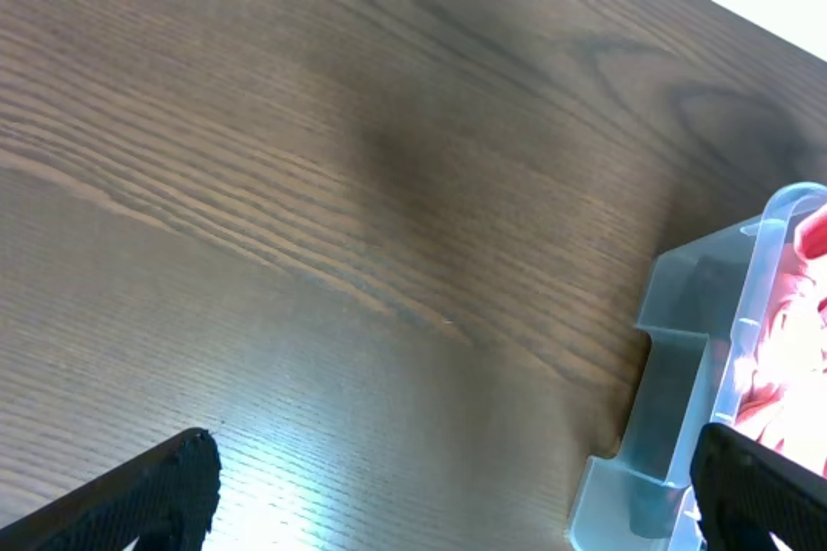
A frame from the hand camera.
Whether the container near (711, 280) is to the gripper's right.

Yes.

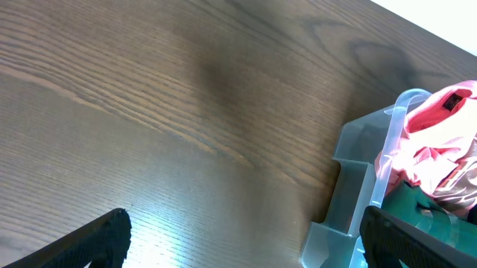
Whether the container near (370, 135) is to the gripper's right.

Yes.

